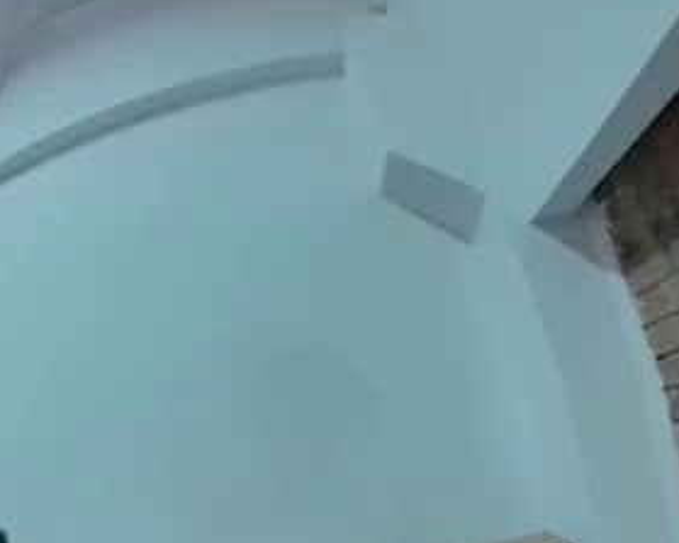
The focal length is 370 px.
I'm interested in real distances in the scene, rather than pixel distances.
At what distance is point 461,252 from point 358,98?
20.13 inches

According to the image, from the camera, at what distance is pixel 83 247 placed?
0.822 m

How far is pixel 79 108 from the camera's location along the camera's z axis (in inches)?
38.23

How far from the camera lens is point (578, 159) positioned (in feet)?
1.661

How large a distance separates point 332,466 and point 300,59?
3.410 feet

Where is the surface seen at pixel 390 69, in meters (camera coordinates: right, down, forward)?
(0.116, -0.488, 0.892)

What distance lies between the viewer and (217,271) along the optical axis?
77.4 cm

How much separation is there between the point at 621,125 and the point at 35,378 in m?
1.159

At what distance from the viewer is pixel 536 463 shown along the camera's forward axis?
1.849 feet

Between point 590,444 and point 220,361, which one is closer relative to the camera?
point 590,444

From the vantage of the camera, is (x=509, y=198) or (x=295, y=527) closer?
(x=295, y=527)

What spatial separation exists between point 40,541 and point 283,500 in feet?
1.838

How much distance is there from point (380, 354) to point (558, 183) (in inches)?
16.73

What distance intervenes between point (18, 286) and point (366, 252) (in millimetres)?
858

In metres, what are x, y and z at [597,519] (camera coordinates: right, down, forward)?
(0.417, 0.357, 0.410)

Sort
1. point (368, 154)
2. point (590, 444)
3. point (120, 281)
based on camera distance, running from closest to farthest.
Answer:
point (590, 444) → point (120, 281) → point (368, 154)

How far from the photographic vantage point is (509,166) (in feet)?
2.213

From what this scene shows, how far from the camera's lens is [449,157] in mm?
741

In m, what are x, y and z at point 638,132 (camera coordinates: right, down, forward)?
(0.419, -0.232, 0.465)

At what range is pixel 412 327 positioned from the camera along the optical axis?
71.0cm

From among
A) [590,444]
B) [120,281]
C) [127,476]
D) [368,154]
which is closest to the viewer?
[590,444]

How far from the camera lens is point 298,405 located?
2.093 feet
